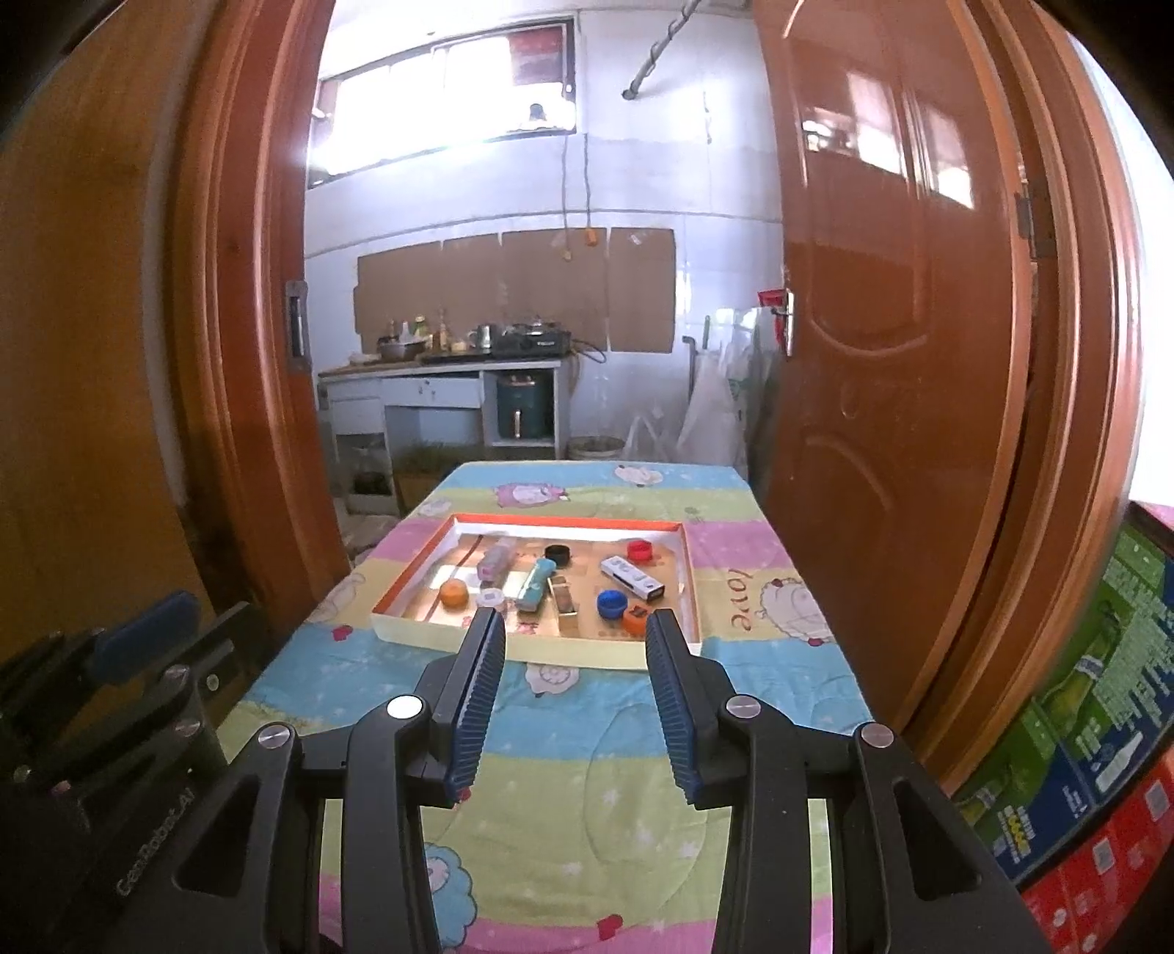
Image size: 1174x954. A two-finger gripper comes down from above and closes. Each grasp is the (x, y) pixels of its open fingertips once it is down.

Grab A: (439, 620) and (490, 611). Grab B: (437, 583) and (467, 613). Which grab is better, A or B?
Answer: B

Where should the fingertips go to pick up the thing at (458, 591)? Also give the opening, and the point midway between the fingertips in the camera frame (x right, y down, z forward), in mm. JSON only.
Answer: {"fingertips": [[430, 600], [478, 592]], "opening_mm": 52, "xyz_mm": [-131, 98, 459]}

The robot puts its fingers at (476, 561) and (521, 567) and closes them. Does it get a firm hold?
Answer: Yes

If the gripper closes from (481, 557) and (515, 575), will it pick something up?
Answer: Yes

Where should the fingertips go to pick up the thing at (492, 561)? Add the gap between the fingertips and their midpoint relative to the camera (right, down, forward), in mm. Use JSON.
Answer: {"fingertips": [[471, 563], [525, 564]], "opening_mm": 65, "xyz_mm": [-92, 71, 516]}

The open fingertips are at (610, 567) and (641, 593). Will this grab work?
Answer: No

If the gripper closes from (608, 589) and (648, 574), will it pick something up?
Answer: Yes

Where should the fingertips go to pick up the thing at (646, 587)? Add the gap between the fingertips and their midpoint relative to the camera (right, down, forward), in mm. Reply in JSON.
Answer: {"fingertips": [[599, 585], [658, 578]], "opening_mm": 67, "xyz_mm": [55, 85, 484]}

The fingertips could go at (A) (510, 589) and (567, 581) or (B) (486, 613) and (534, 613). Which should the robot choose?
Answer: A

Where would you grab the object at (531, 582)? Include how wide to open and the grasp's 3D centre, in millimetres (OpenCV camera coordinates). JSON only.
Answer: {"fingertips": [[519, 575], [584, 602]], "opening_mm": 87, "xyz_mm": [-30, 90, 473]}

